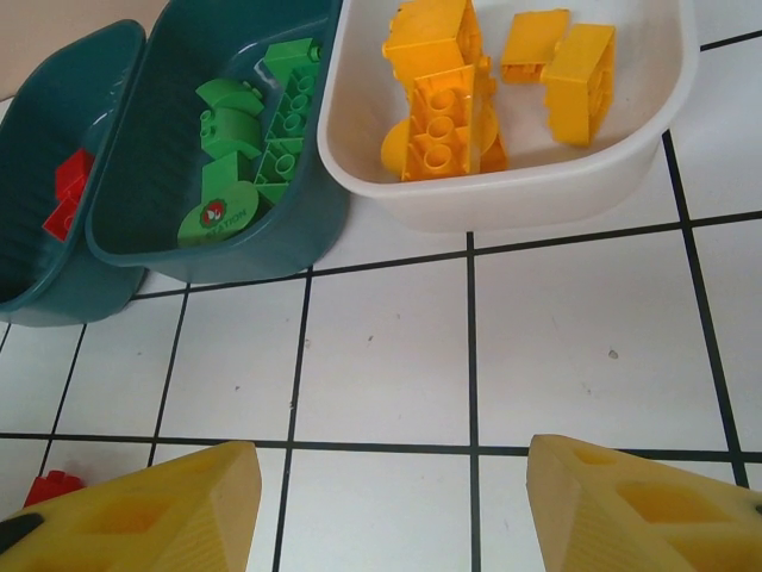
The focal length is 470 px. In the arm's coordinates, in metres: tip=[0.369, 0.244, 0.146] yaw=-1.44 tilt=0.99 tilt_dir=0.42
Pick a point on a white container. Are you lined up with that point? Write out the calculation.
White container: pixel (554, 184)
Spot straight below the gripper: (512, 496)
Offset right in the picture ≈ 0.043 m
Offset up in the picture ≈ 0.110 m
Picture right, in the arm's axes = (cos(yaw), sin(yaw)) = (cos(-1.44), sin(-1.44)) = (0.130, -0.991)
Picture up, in the arm's axes = (-sin(yaw), cos(yaw)) = (0.991, 0.130)
Move = offset right · picture right + offset up · picture up = 0.043 · (0.130, -0.991) + 0.110 · (0.991, 0.130) = (0.115, -0.028) m
Target = tip + move = (0.369, 0.244) + (0.115, -0.028) = (0.484, 0.216) m
Length of the move = √(0.115² + (-0.028)²) = 0.118 m
Lined up (within 0.02 m)? 0.118 ≥ 0.02, so no
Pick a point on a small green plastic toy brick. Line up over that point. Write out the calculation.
Small green plastic toy brick: pixel (283, 56)
Spot straight below the gripper: (512, 496)
Offset right in the picture ≈ -0.107 m
Offset up in the picture ≈ 0.280 m
Picture right, in the arm's axes = (cos(yaw), sin(yaw)) = (cos(-1.44), sin(-1.44)) = (0.130, -0.991)
Picture up, in the arm's axes = (-sin(yaw), cos(yaw)) = (0.991, 0.130)
Move = offset right · picture right + offset up · picture up = -0.107 · (0.130, -0.991) + 0.280 · (0.991, 0.130) = (0.264, 0.142) m
Target = tip + move = (0.369, 0.244) + (0.264, 0.142) = (0.633, 0.386) m
Length of the move = √(0.264² + 0.142²) = 0.300 m
Already lined up (within 0.02 m)? 0.300 ≥ 0.02, so no
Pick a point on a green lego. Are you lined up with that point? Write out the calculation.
Green lego: pixel (231, 94)
Spot straight below the gripper: (512, 496)
Offset right in the picture ≈ -0.156 m
Offset up in the picture ≈ 0.271 m
Picture right, in the arm's axes = (cos(yaw), sin(yaw)) = (cos(-1.44), sin(-1.44)) = (0.130, -0.991)
Picture up, in the arm's axes = (-sin(yaw), cos(yaw)) = (0.991, 0.130)
Move = offset right · picture right + offset up · picture up = -0.156 · (0.130, -0.991) + 0.271 · (0.991, 0.130) = (0.248, 0.190) m
Target = tip + move = (0.369, 0.244) + (0.248, 0.190) = (0.617, 0.434) m
Length of the move = √(0.248² + 0.190²) = 0.312 m
Lined up (within 0.02 m)? 0.312 ≥ 0.02, so no
